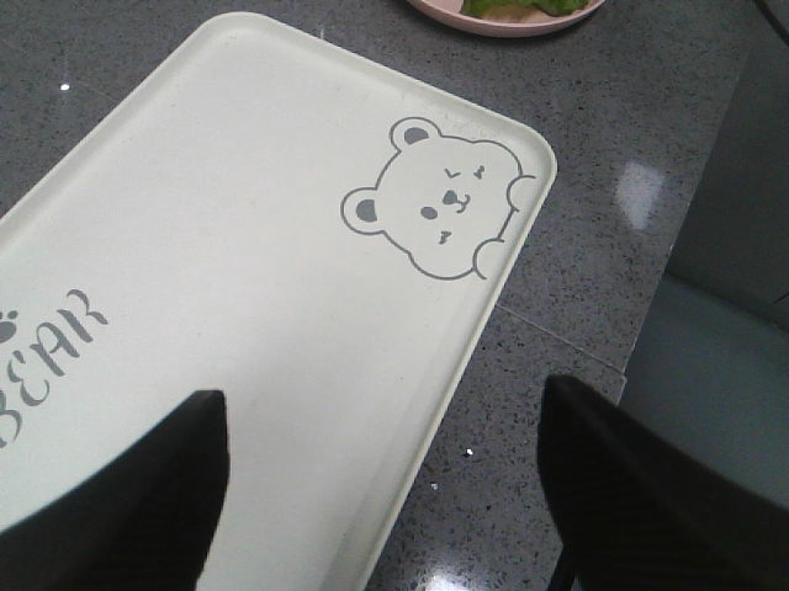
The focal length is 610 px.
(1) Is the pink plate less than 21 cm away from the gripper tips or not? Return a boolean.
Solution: false
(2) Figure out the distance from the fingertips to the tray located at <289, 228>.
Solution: roughly 25.7 cm
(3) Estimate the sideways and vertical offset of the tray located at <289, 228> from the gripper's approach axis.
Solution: left by 5.0 cm; down by 4.0 cm
